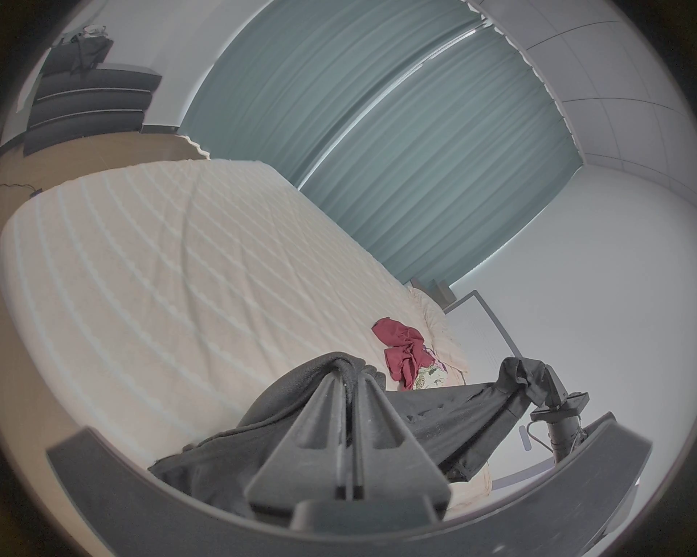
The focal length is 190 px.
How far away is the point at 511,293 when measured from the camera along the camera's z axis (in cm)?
123.9

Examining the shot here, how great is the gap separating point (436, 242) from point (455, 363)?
110.3 cm

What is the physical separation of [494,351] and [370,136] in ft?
6.142

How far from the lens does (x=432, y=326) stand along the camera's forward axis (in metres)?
1.205

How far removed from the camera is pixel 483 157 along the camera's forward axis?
1.233 metres

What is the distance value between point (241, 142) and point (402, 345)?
2.051 m

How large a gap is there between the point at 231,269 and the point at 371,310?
621 millimetres

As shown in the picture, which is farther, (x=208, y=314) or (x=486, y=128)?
(x=486, y=128)

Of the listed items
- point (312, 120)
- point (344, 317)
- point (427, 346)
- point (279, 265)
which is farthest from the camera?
point (312, 120)

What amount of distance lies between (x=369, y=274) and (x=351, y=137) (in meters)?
1.122

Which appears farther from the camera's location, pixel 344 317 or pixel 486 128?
pixel 486 128

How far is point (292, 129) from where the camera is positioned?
1297 millimetres

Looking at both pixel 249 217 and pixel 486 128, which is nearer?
pixel 249 217

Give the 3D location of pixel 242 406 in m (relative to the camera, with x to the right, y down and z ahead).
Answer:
(-0.190, 0.233, 0.271)

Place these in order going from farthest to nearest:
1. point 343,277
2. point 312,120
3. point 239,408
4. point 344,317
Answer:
1. point 312,120
2. point 343,277
3. point 344,317
4. point 239,408

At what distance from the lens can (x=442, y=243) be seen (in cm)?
169.7

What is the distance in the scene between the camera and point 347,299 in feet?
2.591

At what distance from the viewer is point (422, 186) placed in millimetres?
1448

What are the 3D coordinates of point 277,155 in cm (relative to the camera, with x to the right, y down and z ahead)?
(-61.4, -107.4, 141.3)

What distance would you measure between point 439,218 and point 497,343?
114.8 cm

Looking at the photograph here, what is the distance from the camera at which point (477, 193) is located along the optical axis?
1.402 meters

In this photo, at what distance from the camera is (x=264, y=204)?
2.605ft

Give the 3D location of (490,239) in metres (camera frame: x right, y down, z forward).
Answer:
(1.462, -0.388, 1.616)
